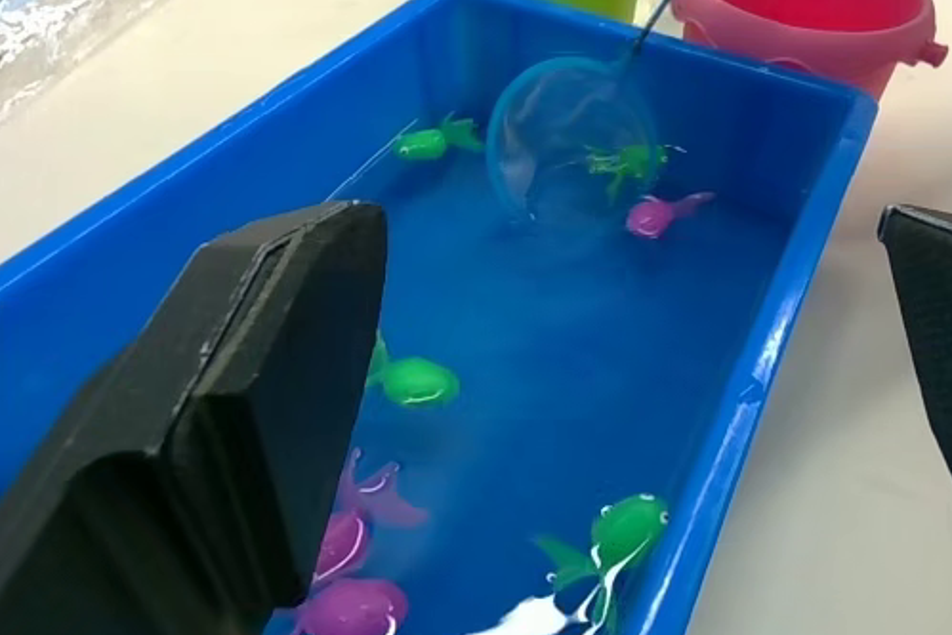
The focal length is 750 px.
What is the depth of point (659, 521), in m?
0.20
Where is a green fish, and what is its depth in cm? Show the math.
Location: (414, 382)
Edges: (395, 403), (419, 359)
Apparent size = sqrt((419 - 395)^2 + (403 - 359)^2) = 50 px
True size: about 1.6 cm
Depth = focal length * true size / apparent size = 750 * 1.6 / 50 = 24.0 cm
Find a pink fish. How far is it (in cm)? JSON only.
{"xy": [653, 214], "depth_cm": 31.4}
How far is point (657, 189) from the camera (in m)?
0.34
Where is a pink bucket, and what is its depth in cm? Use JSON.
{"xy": [800, 0], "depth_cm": 37.8}
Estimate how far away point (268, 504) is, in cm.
6.3
